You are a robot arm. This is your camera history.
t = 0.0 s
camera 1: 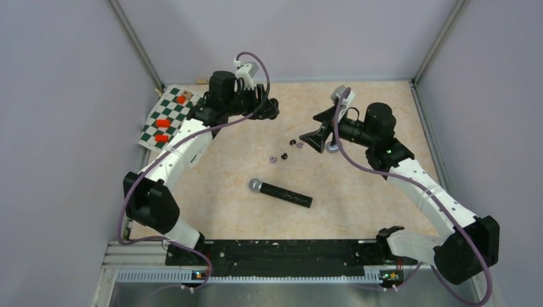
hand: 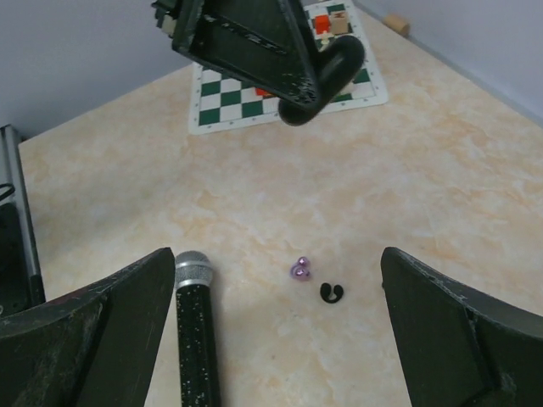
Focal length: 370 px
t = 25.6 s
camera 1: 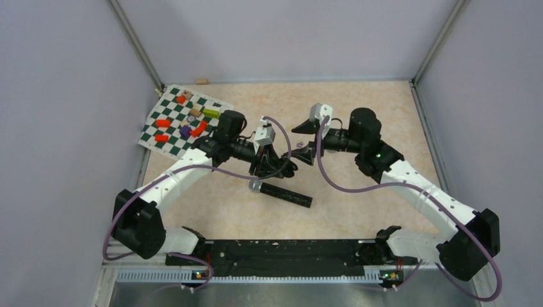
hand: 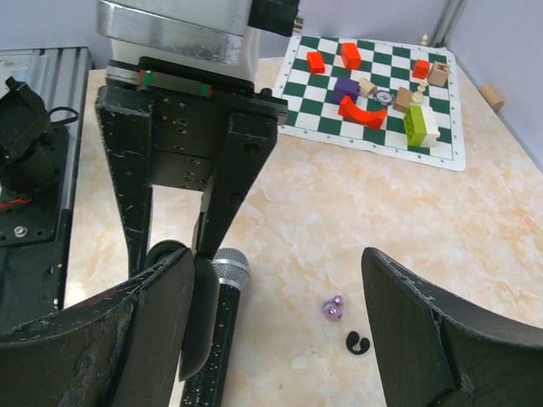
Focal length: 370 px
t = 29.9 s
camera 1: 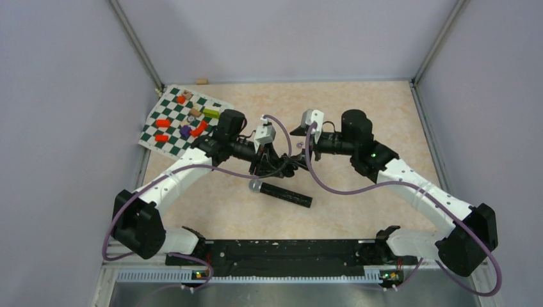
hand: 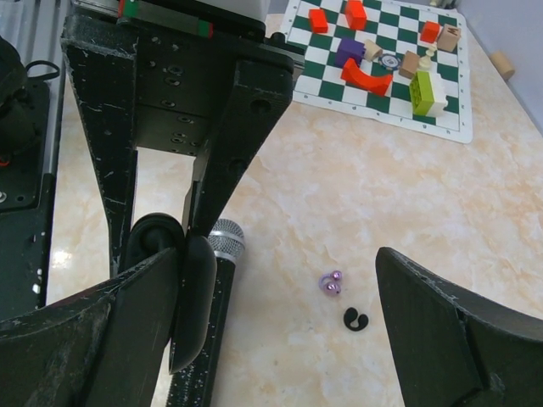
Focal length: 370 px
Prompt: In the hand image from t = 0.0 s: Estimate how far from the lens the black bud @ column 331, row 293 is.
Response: approx. 0.423 m

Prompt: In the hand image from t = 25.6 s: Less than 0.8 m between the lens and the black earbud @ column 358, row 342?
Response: yep

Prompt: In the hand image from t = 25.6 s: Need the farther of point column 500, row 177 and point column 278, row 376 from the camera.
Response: point column 500, row 177

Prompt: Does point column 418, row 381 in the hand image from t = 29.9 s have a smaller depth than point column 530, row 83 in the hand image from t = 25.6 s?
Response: yep

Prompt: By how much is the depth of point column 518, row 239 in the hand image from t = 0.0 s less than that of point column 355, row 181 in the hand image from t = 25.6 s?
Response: 0.121 m

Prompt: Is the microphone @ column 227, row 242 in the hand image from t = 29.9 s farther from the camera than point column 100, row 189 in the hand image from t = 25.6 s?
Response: nope

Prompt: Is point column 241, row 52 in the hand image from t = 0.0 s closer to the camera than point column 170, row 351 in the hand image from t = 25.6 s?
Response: nope

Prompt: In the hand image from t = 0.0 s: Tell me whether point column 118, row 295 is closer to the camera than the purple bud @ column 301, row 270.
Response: yep

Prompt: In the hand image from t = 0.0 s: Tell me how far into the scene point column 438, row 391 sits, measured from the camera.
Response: approx. 0.094 m

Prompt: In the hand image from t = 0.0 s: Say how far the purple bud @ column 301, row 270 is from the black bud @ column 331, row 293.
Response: approx. 0.044 m

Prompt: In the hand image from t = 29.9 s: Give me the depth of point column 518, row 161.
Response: approx. 0.529 m

